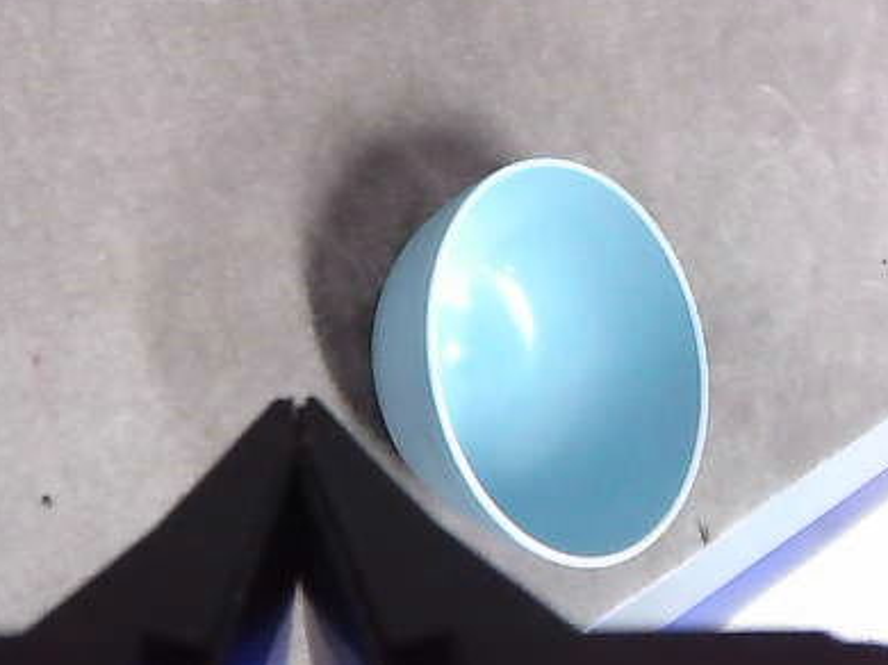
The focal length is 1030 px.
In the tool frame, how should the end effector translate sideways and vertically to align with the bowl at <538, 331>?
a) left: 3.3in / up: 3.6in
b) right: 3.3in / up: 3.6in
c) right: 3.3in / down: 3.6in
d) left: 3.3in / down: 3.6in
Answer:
c)
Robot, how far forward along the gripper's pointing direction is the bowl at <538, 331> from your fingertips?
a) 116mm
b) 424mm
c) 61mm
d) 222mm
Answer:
d)
